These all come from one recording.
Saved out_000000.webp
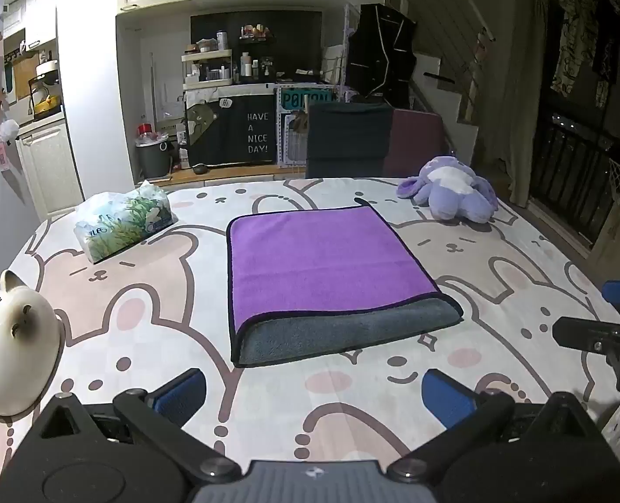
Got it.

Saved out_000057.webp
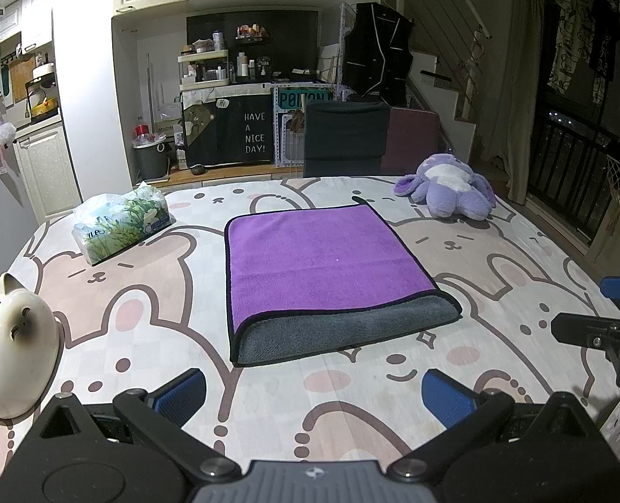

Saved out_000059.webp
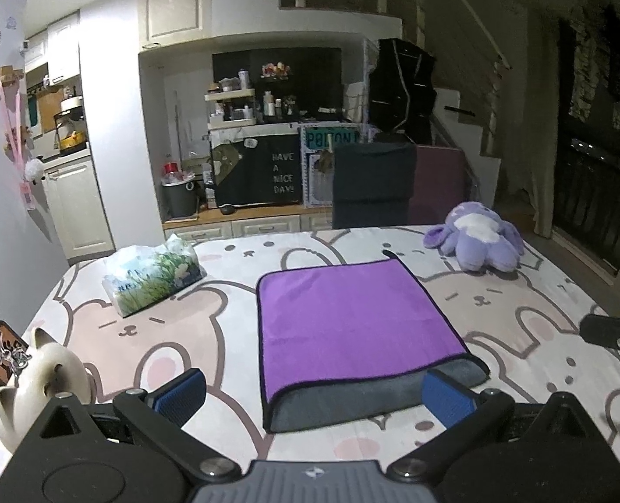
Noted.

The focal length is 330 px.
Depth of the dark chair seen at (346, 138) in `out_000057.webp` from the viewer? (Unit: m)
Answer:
About 1.36 m
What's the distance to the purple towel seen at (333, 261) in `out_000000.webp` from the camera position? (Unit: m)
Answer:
About 0.50 m
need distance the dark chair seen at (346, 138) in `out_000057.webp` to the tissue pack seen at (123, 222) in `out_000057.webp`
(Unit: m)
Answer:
About 1.07 m
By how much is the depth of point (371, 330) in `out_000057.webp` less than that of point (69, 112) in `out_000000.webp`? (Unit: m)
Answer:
1.25 m
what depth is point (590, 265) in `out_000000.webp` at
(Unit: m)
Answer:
About 1.89 m
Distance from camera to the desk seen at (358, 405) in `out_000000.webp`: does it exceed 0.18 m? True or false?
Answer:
True
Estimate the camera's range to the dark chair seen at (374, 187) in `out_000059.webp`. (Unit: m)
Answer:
About 1.39 m
